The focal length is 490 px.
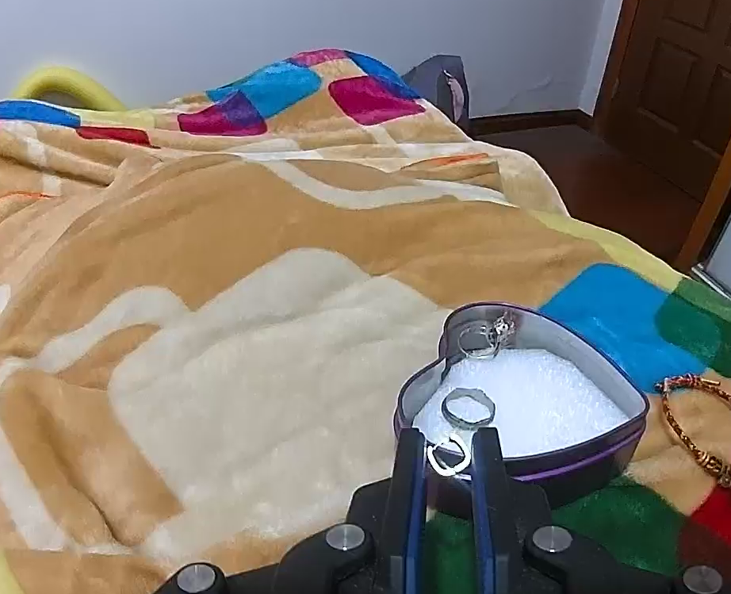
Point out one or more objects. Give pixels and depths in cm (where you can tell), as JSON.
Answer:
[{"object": "patchwork blanket", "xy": [213, 318], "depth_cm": 25.3}, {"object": "purple heart-shaped tin", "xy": [598, 445], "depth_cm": 15.5}, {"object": "small silver ring", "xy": [449, 453]}, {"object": "wooden door", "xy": [713, 1], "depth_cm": 118.9}]

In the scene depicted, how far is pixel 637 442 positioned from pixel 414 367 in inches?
4.39

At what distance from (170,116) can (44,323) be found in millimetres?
492

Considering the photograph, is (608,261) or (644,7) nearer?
(608,261)

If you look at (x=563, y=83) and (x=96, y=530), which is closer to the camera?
(x=96, y=530)

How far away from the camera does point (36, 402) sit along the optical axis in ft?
0.657

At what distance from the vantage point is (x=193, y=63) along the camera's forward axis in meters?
1.190

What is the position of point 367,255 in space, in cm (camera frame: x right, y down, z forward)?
(0.1, -2.5, 29.7)

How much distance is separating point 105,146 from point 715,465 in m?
0.596

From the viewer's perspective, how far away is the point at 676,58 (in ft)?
4.732

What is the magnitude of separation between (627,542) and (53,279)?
337mm

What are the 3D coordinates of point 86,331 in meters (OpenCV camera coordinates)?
(-0.158, 0.017, 0.241)

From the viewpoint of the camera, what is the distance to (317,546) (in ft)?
0.253

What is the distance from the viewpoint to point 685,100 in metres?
1.475

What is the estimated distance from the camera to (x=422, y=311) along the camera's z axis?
265 millimetres

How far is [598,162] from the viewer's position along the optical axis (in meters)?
1.784

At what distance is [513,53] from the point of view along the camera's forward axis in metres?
1.652

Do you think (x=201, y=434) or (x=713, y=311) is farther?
(x=713, y=311)
